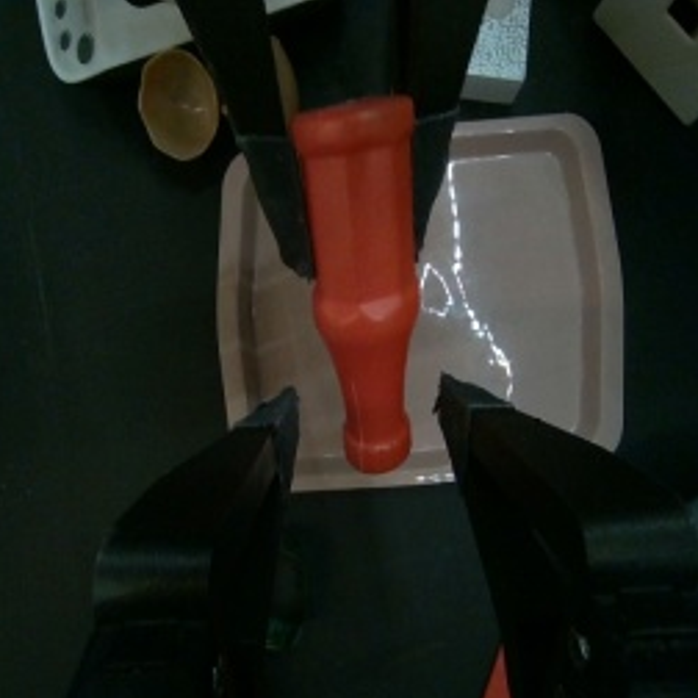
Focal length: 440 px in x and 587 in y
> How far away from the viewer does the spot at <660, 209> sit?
In this image, the depth of the spot at <660, 209> is roughly 26.0 cm.
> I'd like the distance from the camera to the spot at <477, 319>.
The depth of the spot at <477, 319> is 25.7 cm.
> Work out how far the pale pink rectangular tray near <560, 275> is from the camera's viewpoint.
From the look of it, the pale pink rectangular tray near <560, 275> is 25.7 cm from the camera.
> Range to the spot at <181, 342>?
The depth of the spot at <181, 342> is 26.5 cm.
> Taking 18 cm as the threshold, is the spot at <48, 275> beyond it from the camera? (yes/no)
yes
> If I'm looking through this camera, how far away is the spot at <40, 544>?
The camera is separated from the spot at <40, 544> by 25.8 cm.
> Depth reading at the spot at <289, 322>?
In camera coordinates, the spot at <289, 322> has a depth of 26.2 cm.
